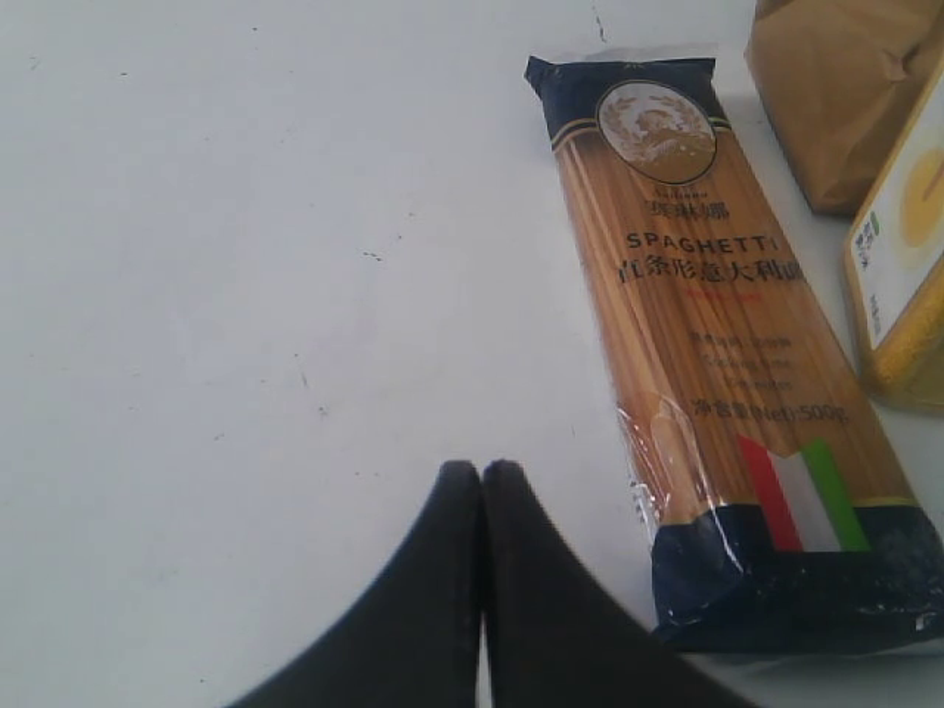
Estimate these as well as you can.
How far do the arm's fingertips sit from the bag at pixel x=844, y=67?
About 27.7 centimetres from the bag at pixel x=844, y=67.
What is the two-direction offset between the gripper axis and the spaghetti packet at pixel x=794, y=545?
You'd move 6.9 centimetres right and 2.9 centimetres down.
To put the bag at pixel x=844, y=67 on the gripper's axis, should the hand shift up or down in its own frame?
Move the gripper up.
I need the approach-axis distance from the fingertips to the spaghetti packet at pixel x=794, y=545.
3.1 centimetres in the pointing direction.
